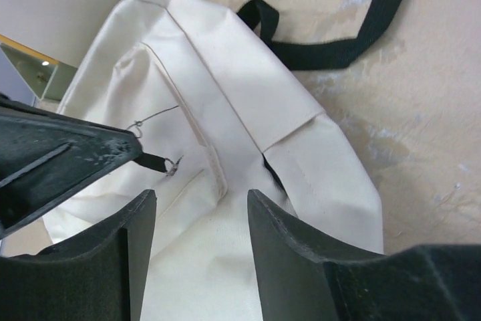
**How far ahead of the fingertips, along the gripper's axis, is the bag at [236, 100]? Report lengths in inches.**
3.9 in

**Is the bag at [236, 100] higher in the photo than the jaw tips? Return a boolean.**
True

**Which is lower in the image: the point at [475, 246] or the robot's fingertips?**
The point at [475, 246]

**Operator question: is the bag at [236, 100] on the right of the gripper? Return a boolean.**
True

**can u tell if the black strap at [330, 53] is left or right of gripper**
Right

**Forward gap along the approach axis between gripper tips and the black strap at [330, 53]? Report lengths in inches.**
5.8 in

